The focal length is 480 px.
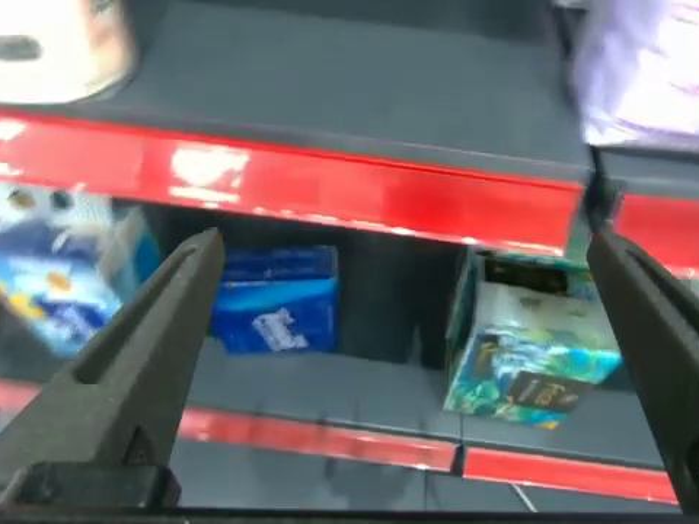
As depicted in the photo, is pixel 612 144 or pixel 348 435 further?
pixel 348 435

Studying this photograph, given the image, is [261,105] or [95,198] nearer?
[261,105]

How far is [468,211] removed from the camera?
253mm

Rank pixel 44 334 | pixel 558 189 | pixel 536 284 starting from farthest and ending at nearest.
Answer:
pixel 44 334, pixel 536 284, pixel 558 189

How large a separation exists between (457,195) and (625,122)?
9.4 centimetres

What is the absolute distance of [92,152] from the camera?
26.5 centimetres

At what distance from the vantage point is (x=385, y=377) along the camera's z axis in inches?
24.53

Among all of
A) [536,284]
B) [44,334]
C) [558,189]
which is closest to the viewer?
[558,189]

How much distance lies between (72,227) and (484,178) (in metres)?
0.426

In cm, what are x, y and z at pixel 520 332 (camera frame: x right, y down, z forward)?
(15.8, 6.5, 43.2)

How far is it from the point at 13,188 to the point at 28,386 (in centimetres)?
29.4

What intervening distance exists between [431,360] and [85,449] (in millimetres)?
598

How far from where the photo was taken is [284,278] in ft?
1.756

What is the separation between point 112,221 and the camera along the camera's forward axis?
49.6cm

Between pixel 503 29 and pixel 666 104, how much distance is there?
0.483 feet

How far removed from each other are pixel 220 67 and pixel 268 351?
1.373 ft

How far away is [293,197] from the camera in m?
0.262

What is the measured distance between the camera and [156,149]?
26.1 cm

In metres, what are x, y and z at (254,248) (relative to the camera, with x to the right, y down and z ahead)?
(-0.117, -0.017, 0.594)

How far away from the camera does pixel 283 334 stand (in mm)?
607

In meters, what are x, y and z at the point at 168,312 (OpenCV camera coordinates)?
(-0.035, 0.010, 0.094)

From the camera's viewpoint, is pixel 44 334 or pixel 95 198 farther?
pixel 44 334

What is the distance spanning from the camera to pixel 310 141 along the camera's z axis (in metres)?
0.255
